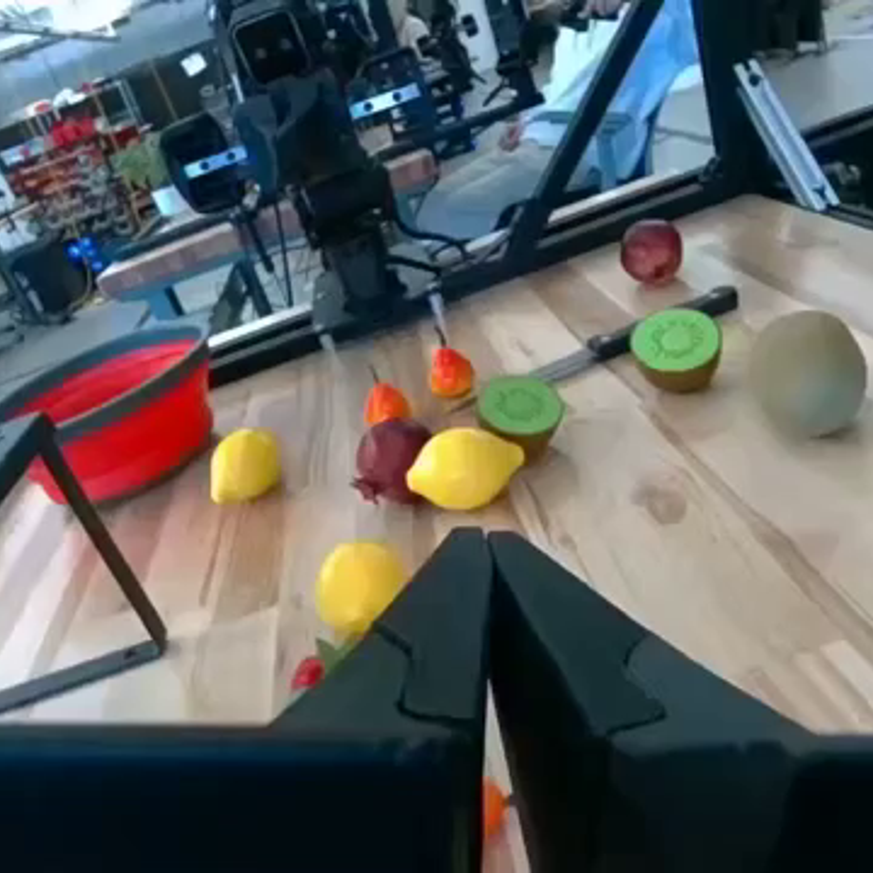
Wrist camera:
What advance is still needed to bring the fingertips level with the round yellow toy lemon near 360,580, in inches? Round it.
8 inches
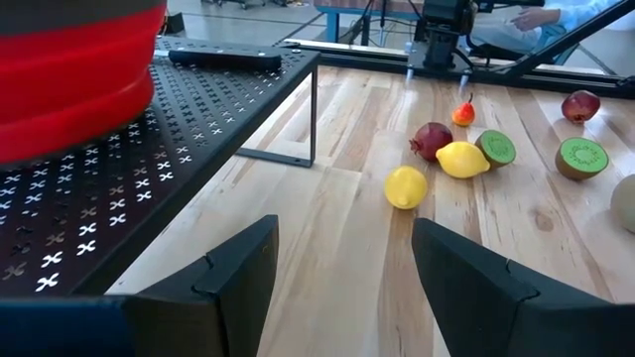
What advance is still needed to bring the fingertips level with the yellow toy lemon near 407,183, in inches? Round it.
8 inches
